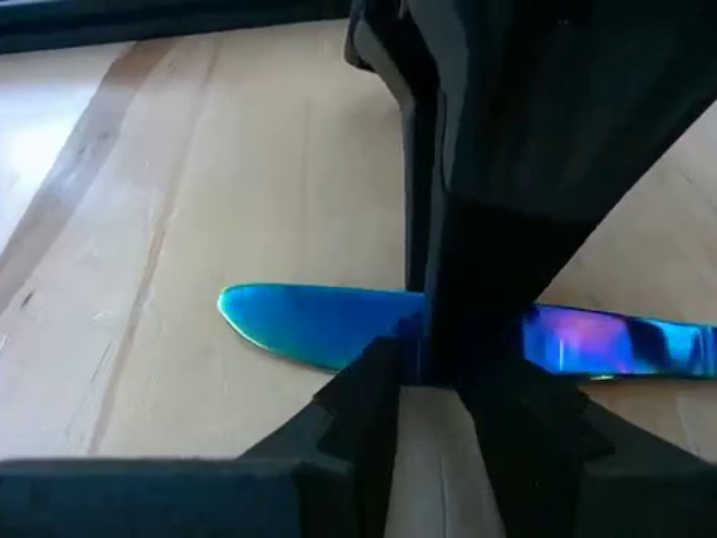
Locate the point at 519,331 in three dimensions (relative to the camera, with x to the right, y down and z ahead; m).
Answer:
(0.038, 0.014, 0.110)

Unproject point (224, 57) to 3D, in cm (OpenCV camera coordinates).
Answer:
(-6.2, -9.8, 22.9)

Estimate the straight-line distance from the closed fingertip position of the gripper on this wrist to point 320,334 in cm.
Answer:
2.9

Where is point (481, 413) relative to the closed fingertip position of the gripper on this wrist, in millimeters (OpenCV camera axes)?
(7, 8, -14)

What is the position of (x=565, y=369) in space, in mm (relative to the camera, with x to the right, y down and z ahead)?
(47, 23, 106)

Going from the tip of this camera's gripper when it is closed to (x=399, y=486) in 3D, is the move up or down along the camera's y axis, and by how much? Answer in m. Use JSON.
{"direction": "down", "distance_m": 0.024}

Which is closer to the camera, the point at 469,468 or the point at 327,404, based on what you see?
the point at 327,404

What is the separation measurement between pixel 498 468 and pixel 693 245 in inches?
3.79

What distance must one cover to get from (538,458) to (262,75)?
19.8 centimetres

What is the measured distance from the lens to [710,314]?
0.389 feet

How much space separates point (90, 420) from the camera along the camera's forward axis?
116 mm

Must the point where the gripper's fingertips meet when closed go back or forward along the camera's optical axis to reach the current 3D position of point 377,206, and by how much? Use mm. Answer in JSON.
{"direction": "forward", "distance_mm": 46}

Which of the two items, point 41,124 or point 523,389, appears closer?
point 523,389

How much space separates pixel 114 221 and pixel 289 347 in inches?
3.25

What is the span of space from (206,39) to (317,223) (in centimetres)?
14.8

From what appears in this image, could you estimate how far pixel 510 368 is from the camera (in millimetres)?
85

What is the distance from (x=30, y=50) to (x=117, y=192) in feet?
0.453

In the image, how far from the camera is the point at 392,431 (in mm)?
89

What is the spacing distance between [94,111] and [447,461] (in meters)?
0.196

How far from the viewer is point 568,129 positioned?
0.072m

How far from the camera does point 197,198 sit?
0.544 ft

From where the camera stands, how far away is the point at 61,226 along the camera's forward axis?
16.1 cm

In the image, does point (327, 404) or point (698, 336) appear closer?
point (327, 404)

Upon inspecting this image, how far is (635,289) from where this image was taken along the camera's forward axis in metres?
0.126

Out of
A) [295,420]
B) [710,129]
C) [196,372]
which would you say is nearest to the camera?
[295,420]

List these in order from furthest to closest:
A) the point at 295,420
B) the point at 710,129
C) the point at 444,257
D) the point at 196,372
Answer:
the point at 710,129
the point at 196,372
the point at 444,257
the point at 295,420

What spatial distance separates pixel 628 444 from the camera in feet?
0.193
